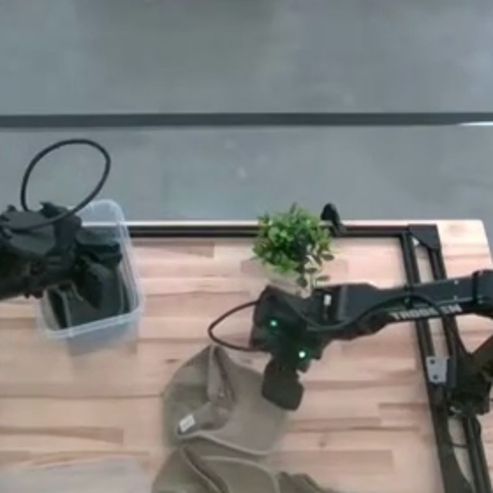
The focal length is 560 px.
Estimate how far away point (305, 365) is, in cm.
92.6
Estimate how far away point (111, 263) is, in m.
0.80
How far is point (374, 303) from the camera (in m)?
0.77
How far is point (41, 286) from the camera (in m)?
0.72
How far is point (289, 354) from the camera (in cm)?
90.8
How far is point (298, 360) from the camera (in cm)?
90.5
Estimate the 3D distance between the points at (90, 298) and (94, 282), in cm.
2.5
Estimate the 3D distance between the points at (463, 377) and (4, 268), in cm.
71.0
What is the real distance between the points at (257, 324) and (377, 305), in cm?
21.3
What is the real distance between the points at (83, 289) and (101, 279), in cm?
4.0
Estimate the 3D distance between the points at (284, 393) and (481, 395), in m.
0.32
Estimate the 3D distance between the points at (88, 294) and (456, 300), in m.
0.46
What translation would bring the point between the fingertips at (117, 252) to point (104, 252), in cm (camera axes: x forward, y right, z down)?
0.1, -1.8, 0.0
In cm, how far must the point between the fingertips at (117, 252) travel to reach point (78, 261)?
9.3
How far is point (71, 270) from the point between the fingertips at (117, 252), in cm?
10.2
